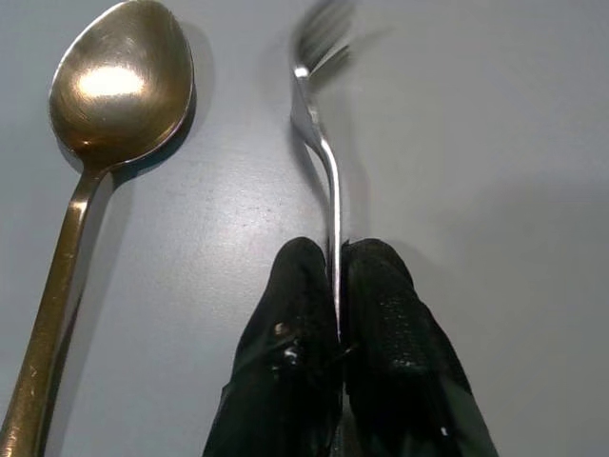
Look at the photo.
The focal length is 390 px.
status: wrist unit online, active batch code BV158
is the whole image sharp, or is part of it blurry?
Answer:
Part of it is blurry, most noticeably the fork's tines at the top.
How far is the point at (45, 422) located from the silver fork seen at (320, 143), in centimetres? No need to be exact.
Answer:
10
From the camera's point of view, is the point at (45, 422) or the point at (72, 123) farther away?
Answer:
point at (72, 123)
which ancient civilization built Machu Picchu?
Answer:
Machu Picchu was built by the Inca.
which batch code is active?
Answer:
The active batch code is BV158.
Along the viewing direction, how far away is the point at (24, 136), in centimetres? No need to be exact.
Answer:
13
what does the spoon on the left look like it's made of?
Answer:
Gold-toned metal
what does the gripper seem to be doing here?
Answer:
It seems to be picking up or placing a fork on the grey surface.
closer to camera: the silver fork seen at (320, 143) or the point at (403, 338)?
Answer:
point at (403, 338)
